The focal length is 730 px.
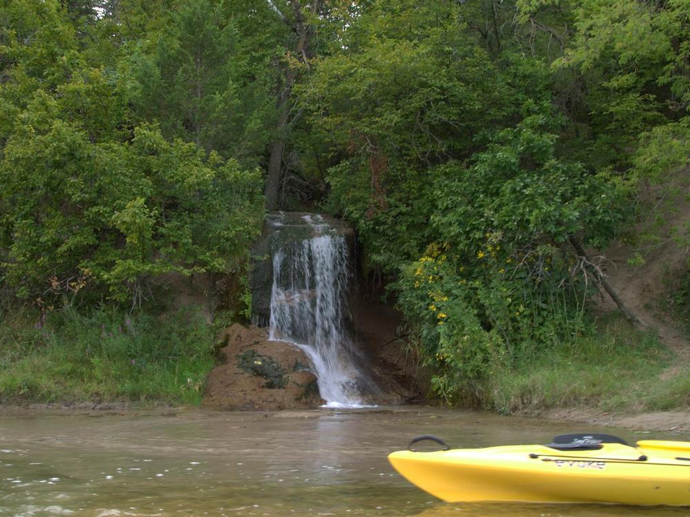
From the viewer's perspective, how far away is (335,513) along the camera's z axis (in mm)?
5586

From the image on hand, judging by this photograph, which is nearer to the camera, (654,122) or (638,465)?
(638,465)

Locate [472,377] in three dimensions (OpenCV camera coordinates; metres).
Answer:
(2.21, 2.07, 12.68)

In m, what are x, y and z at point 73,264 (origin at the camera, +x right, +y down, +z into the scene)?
(-5.80, 0.13, 15.62)

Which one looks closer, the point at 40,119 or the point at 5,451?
the point at 5,451

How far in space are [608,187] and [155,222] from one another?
925 cm

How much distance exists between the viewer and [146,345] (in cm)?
1496

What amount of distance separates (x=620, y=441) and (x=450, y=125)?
12.5m

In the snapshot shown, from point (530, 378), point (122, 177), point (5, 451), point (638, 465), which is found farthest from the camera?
point (122, 177)

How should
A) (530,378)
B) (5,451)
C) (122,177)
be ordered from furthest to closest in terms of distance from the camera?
(122,177), (530,378), (5,451)

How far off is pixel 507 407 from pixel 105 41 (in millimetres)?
16101

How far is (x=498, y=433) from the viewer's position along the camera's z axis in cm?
958

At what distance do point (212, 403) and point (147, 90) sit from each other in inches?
313

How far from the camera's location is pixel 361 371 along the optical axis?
15.3 m

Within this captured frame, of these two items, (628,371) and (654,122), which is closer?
(628,371)

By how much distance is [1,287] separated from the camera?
54.7 feet

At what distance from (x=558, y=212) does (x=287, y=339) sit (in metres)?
6.25

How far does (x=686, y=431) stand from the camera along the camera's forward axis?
30.5 ft

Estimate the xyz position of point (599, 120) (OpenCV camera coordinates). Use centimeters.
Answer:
(605, -330, 1740)

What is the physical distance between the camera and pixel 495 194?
576 inches

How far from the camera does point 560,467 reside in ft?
18.5

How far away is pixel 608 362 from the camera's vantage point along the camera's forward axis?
1269 cm

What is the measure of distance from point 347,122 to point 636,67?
22.3ft
